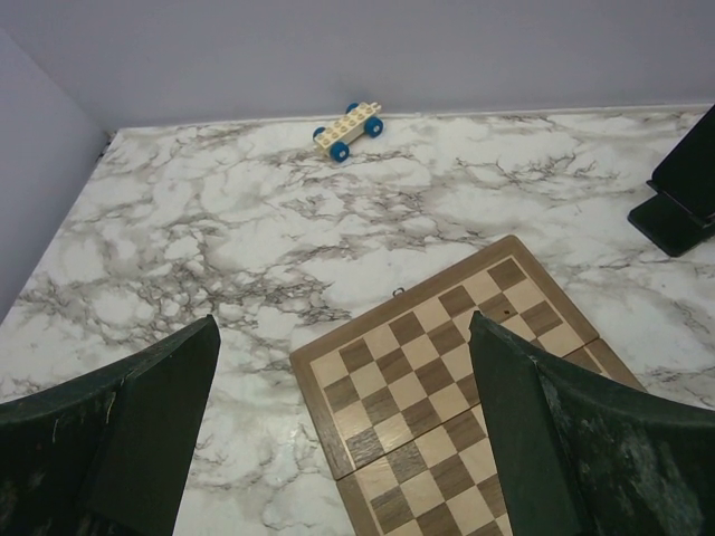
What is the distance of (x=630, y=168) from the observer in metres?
0.527

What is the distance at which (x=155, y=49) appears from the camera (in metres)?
0.662

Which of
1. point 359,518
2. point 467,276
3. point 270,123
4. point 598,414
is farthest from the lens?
point 270,123

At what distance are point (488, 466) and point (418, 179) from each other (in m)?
0.365

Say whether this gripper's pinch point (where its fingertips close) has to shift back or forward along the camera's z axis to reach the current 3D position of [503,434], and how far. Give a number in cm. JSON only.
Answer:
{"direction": "back", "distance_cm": 3.4}

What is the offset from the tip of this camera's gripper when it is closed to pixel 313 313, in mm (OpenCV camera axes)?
(-51, 33, 387)

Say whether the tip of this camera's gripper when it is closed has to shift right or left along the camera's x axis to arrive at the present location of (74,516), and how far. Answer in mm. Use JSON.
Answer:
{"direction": "left", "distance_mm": 43}

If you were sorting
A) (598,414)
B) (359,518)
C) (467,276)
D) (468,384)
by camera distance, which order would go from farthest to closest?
(467,276)
(468,384)
(359,518)
(598,414)

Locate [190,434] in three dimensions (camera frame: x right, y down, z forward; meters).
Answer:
(-0.048, 0.047, 0.124)

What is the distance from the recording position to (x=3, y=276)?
0.699 meters

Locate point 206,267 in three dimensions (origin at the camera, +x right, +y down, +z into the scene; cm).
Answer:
(-21.6, -0.4, 61.2)

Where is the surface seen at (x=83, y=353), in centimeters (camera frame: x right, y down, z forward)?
(-37.8, 11.3, 59.3)

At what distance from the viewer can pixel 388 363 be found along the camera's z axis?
0.457 metres

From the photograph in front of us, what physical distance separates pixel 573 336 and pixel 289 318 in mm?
316

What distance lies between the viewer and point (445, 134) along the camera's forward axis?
0.624 meters

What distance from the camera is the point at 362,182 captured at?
618 mm

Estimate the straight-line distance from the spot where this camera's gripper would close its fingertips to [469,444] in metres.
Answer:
0.307

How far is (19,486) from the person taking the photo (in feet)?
0.206

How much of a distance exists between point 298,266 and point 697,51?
1.764ft

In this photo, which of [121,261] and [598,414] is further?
[121,261]

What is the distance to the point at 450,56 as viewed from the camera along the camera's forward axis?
0.574m

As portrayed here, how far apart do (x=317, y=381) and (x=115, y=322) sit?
0.329 meters

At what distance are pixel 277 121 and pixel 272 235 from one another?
0.231 metres

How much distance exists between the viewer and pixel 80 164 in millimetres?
818

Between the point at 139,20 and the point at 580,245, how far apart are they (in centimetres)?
66.8

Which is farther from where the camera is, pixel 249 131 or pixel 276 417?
pixel 249 131

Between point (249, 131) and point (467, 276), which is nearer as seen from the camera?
point (467, 276)
